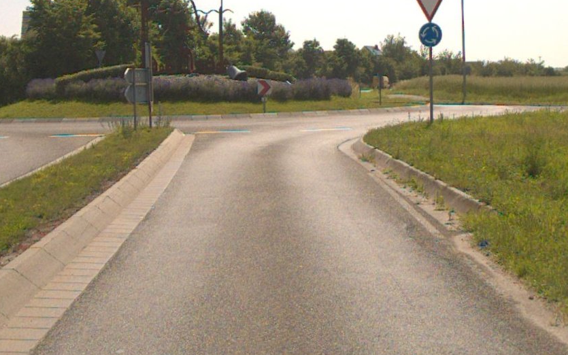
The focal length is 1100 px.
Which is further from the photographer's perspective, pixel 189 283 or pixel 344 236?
pixel 344 236

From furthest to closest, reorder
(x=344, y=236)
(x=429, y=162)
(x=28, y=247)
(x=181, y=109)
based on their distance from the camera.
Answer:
(x=181, y=109)
(x=429, y=162)
(x=344, y=236)
(x=28, y=247)

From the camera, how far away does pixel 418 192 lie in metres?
13.5

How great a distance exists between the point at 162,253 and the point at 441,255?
7.09 ft

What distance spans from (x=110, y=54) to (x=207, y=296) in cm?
7273

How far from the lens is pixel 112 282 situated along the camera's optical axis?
23.5 ft

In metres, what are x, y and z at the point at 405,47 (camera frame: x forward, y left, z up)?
(28.10, -3.12, 3.19)

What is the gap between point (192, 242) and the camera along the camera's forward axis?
916 cm

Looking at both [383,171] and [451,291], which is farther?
[383,171]

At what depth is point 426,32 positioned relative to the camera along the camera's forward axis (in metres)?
28.2

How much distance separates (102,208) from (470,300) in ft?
17.4

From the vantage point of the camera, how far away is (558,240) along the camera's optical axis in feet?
27.0

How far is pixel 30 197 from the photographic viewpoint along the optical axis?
11149 mm

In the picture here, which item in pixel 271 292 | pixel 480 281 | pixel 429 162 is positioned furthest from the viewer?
pixel 429 162

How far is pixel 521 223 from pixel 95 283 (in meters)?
4.11

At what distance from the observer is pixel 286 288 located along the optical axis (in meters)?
6.91

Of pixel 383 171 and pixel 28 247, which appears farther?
pixel 383 171

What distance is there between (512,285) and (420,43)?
69.6 feet

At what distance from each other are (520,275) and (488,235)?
2068 mm

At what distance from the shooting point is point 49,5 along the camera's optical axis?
74.9 m

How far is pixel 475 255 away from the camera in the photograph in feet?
27.3

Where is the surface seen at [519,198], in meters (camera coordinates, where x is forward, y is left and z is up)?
(10.77, -2.30, -0.20)

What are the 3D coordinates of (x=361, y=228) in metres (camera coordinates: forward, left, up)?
(10.49, -0.73, -0.45)
